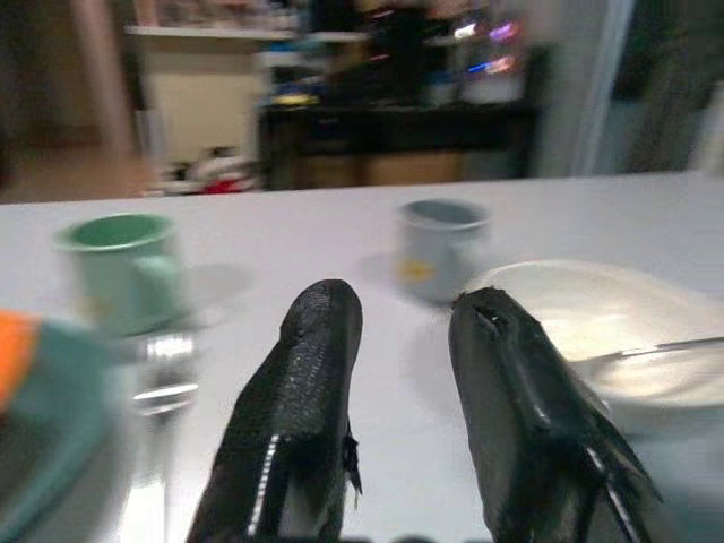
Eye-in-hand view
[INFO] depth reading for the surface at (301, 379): 65 mm
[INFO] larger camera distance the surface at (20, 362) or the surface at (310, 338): The surface at (20, 362)
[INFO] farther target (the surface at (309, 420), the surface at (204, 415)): The surface at (204, 415)
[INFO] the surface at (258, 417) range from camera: 61 mm
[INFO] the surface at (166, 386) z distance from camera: 304 mm
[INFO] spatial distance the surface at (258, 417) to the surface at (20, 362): 243 mm
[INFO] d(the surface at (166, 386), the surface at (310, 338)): 269 mm
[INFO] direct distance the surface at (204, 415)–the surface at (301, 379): 248 mm
